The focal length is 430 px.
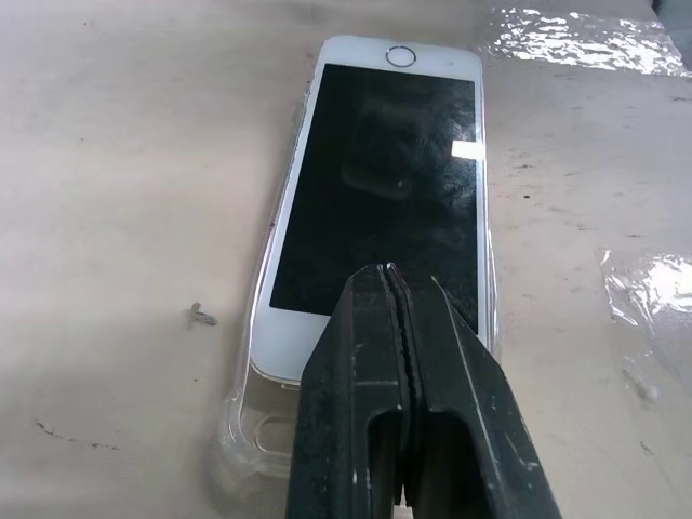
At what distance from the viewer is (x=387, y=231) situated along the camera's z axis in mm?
109

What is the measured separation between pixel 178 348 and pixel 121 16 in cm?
13.9

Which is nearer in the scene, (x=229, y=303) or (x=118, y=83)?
(x=229, y=303)

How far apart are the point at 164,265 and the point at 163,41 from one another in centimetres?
9.9

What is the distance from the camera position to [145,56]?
5.99 inches

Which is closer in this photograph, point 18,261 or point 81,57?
point 18,261

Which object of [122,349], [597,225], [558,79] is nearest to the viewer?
[122,349]

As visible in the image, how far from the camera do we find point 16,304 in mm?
100

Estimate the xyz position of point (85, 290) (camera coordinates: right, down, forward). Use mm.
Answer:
(-63, 7, 103)

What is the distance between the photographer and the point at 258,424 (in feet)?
0.289

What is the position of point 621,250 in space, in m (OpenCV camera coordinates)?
(0.075, -0.003, 0.115)

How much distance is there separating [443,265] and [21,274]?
104 mm

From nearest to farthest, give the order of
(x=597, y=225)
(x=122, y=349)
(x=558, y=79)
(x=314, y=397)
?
1. (x=314, y=397)
2. (x=122, y=349)
3. (x=597, y=225)
4. (x=558, y=79)

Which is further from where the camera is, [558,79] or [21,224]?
[558,79]

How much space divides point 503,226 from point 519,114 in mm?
51

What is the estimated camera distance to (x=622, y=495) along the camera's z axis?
8.4 centimetres

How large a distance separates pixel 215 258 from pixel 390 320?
0.182 feet

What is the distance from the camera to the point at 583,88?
15.5cm

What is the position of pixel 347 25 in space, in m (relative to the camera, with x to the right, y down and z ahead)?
(0.001, -0.094, 0.168)

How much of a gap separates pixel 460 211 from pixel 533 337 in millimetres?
37

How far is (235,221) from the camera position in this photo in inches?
4.52

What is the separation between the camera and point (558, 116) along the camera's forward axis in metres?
0.145

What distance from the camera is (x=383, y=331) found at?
0.225 feet
